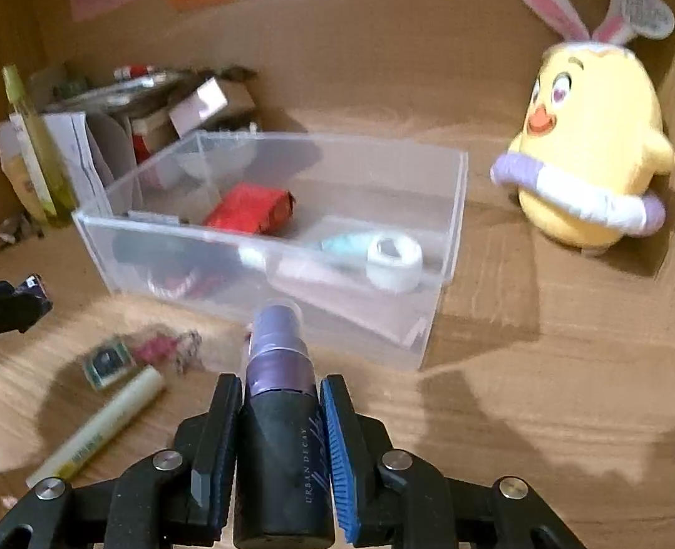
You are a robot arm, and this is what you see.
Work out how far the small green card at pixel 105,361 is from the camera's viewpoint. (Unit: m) About 0.210 meters
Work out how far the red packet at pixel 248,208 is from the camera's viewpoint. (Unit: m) About 0.319 meters
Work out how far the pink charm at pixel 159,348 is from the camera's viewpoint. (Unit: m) About 0.231 meters
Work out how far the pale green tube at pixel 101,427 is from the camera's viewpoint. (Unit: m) About 0.174 meters
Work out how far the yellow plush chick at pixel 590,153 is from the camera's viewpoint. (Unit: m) About 0.228 meters
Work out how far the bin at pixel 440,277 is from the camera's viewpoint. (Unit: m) About 0.166 meters
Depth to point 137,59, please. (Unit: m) About 0.410 meters
